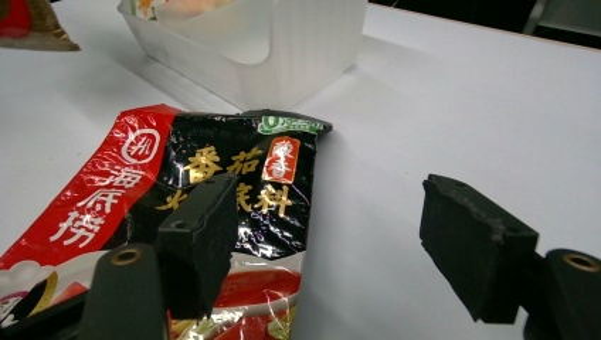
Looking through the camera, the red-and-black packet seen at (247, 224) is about 6 inches away.
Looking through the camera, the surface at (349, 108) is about 10 inches away.
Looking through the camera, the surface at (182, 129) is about 8 inches away.
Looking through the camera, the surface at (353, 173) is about 8 inches away.
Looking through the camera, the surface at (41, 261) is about 6 inches away.
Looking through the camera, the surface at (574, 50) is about 11 inches away.
